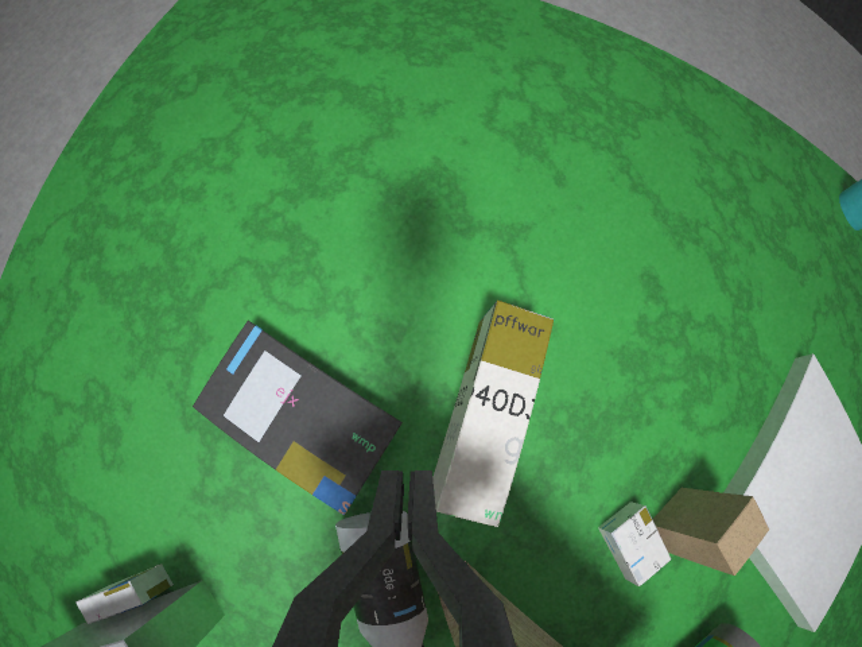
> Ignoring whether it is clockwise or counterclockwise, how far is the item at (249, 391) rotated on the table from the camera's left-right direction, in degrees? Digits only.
31
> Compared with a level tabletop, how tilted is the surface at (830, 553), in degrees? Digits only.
0
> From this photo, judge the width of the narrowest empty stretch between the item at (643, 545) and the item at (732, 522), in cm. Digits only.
0.4
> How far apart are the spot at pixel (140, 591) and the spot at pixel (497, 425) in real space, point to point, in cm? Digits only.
24.2
